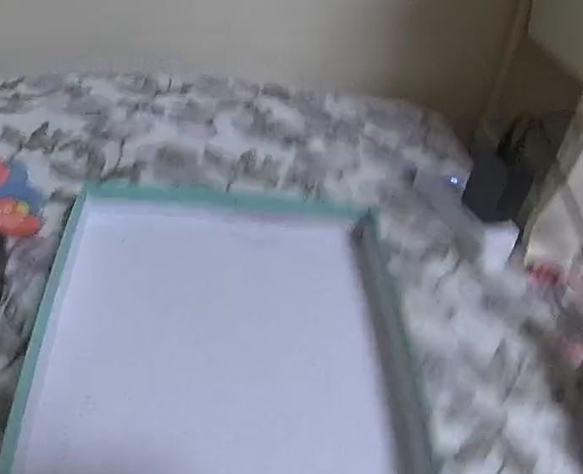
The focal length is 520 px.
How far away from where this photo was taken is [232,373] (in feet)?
1.014

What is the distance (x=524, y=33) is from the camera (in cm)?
63.1

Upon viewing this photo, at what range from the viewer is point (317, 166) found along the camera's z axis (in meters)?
0.525

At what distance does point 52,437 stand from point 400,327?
0.229 meters

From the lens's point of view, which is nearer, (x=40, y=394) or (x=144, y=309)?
(x=40, y=394)

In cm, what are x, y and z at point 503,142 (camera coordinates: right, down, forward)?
(18.7, -9.1, 42.9)

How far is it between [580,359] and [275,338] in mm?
275

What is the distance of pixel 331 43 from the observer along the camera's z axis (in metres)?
0.671

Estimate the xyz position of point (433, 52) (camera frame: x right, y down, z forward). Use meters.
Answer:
(0.206, -0.263, 0.688)

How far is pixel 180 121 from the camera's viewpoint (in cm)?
54.9

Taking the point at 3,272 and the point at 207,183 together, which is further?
the point at 207,183

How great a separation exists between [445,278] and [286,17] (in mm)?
402

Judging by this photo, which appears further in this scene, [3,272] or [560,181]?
[560,181]

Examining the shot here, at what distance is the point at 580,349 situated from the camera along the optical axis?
16.15 inches

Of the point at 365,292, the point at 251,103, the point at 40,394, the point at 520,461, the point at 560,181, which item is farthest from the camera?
the point at 251,103

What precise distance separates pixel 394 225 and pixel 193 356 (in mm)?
240

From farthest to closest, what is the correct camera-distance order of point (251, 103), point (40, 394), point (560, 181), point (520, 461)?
1. point (251, 103)
2. point (560, 181)
3. point (520, 461)
4. point (40, 394)

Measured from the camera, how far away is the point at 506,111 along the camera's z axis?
70.5 centimetres

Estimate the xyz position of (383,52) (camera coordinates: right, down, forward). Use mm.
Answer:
(134, -256, 683)

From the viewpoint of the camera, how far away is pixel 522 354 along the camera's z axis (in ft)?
1.264

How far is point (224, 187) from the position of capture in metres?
0.466

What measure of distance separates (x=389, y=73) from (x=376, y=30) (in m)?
0.063

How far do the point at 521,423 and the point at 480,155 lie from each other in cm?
22.6
